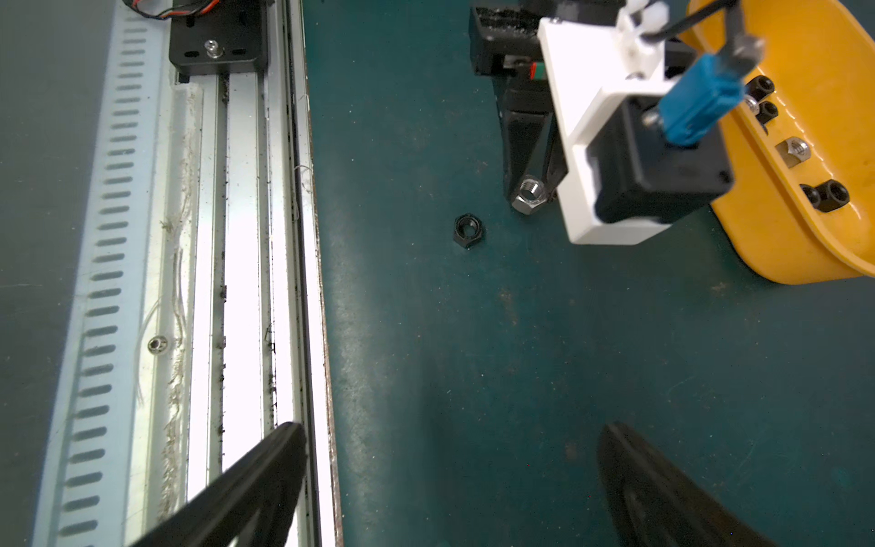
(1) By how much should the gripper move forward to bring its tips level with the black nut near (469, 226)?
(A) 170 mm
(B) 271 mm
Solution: A
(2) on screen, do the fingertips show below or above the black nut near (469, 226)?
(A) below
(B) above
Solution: A
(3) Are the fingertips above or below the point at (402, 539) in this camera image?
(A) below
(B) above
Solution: B
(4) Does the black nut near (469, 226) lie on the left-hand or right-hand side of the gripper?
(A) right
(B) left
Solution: A
